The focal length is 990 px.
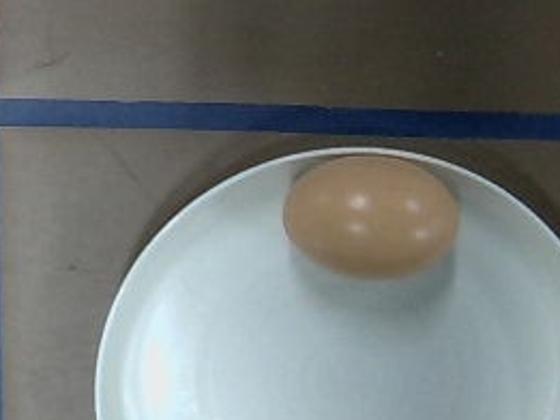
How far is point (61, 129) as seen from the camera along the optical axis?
1.142 ft

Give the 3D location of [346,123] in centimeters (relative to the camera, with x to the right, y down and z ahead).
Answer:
(2.3, -3.1, 35.5)

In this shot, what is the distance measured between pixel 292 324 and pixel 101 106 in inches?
4.17

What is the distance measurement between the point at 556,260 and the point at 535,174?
0.031 m

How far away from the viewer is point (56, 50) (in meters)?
0.341

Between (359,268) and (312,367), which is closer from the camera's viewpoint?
(359,268)

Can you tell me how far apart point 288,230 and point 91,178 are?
74 mm

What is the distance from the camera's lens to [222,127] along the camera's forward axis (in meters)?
0.352

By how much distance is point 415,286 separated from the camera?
36.7 cm

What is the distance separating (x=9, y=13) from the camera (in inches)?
13.26

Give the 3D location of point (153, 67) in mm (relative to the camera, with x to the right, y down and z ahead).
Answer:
(-44, -50, 345)

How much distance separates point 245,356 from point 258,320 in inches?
0.59

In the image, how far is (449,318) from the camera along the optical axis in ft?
1.218

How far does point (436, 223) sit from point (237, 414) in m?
0.108

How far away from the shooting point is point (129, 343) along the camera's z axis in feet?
1.190

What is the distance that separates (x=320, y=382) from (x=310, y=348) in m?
0.014

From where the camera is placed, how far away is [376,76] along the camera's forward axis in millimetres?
351

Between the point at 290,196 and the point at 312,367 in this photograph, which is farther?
the point at 312,367

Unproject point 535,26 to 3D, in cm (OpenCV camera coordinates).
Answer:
(8.9, -6.4, 35.1)

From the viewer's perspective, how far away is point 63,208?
35.5 centimetres
